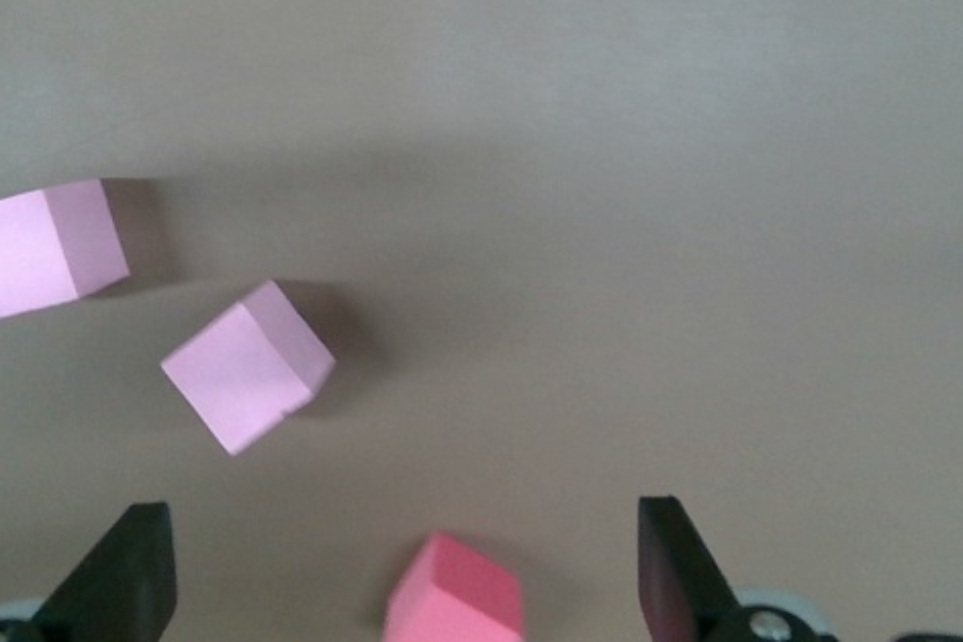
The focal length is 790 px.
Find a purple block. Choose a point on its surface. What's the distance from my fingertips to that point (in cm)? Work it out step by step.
Where the fingertips would meet: at (408, 510), depth: about 16.4 cm
Purple block: at (254, 367), depth: about 42.5 cm
Ahead = object depth - fingertip depth = 42.5 - 16.4 = 26.1 cm
Right of the fingertips: about -10.0 cm
Down from the fingertips: about 1.8 cm
Total distance = sqrt(ahead^2 + right^2 + down^2) = sqrt(26.1^2 + (-10.0)^2 + 1.8^2) = 28.0 cm
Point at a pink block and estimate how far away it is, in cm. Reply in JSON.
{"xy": [452, 632], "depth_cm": 44.1}
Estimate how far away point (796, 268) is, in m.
0.460
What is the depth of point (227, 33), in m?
0.464
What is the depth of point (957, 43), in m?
0.438
